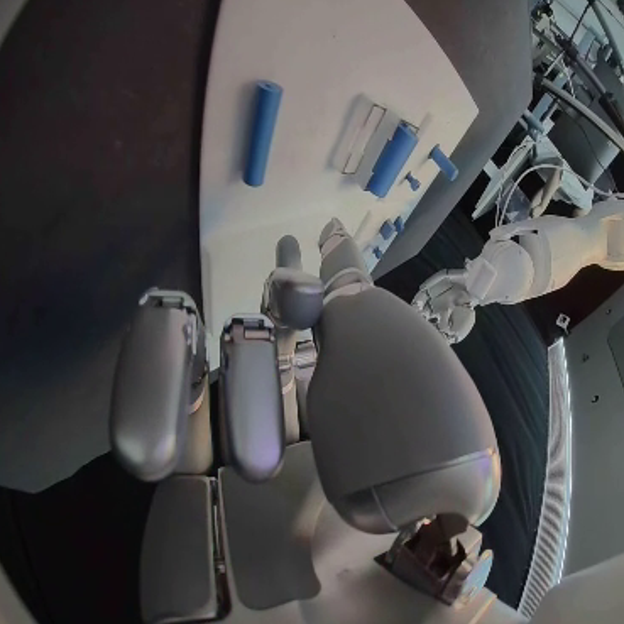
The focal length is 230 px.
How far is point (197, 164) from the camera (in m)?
0.109
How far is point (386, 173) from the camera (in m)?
0.196
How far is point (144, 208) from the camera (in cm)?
10.2
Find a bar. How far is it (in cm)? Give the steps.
Location: (259, 131)
Edge pixels: (254, 187), (270, 82)
Size in pixels = sqrt((270 - 254)^2 + (187 - 82)^2) = 106 px
Physical size ≈ 5.1 cm
Distance from the camera = focal length * physical size / size in pixels = 230 * 5.1 / 106 = 11.1 cm
